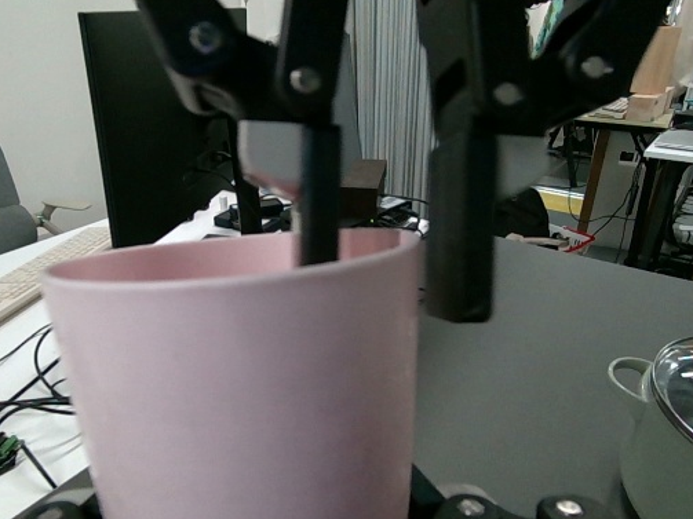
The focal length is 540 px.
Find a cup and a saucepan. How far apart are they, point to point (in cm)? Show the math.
Cup: at (241, 377), depth ≈ 9.4 cm
Saucepan: at (685, 452), depth ≈ 43.3 cm
Gap in the image plane ≈ 34.3 cm
Depth gap = 43.3 - 9.4 = 33.9 cm
Distance = √(gap in the image plane² + depth gap²) = √(34.3² + 33.9²) = 48.2 cm
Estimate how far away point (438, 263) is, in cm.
13.7
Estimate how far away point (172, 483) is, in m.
0.102
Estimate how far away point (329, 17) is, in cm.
12.0
